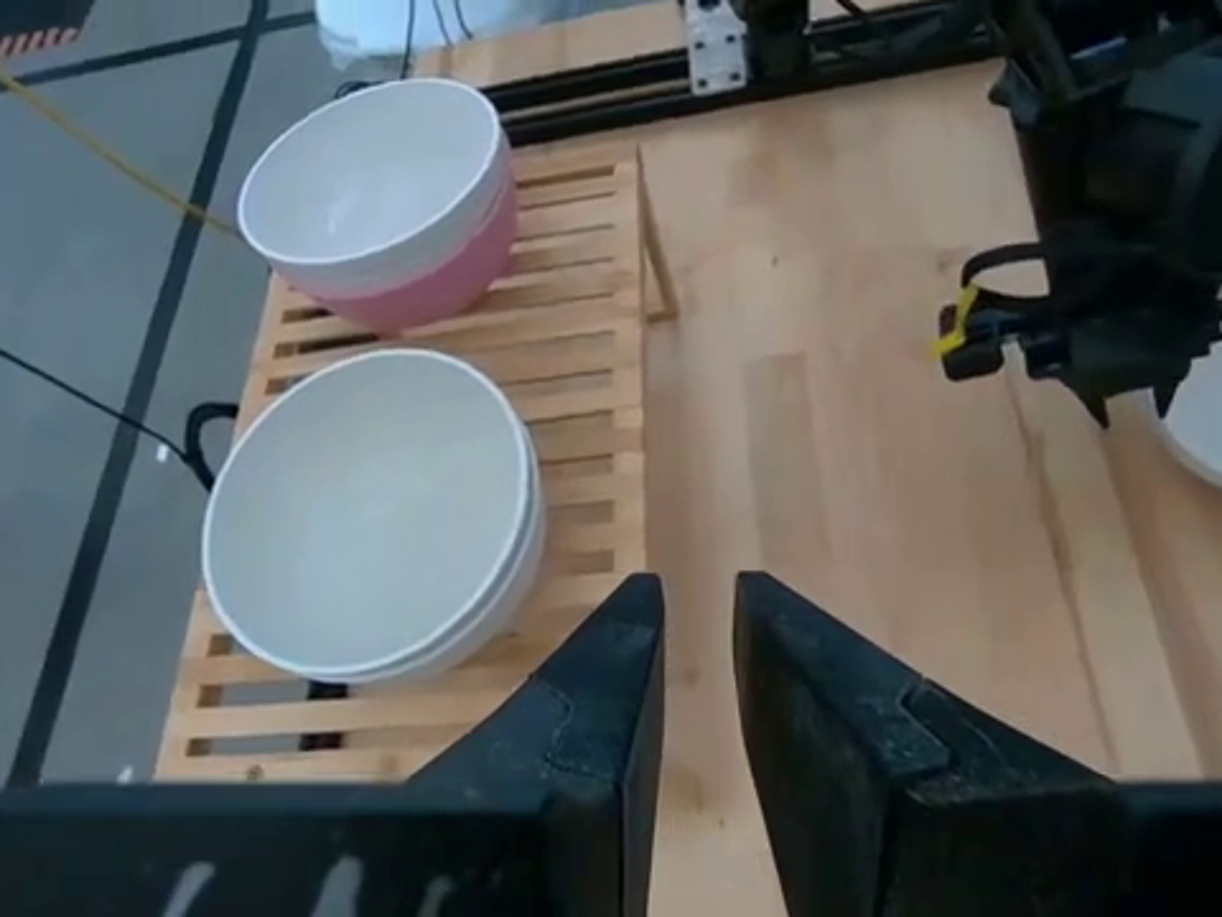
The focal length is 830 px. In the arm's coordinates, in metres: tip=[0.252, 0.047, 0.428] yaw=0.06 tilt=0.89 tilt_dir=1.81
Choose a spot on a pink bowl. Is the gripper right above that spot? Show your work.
Pink bowl: at (431, 276)
Spot straight below the gripper: (824, 867)
Offset right in the picture ≈ -0.164 m
Offset up in the picture ≈ 0.260 m
Picture right, in the arm's axes = (cos(yaw), sin(yaw)) = (cos(0.06), sin(0.06)) = (0.998, 0.060)
Picture up, in the arm's axes = (-sin(yaw), cos(yaw)) = (-0.060, 0.998)
Move = offset right * picture right + offset up * picture up = -0.164 * (0.998, 0.060) + 0.260 * (-0.060, 0.998) = (-0.179, 0.250) m
Goal = tip + move = (0.252, 0.047) + (-0.179, 0.250) = (0.073, 0.297) m
Distance to move = sqrt((-0.179)^2 + 0.250^2) = 0.307 m
Lined up (within 0.02 m)? 0.307 >= 0.02, so no
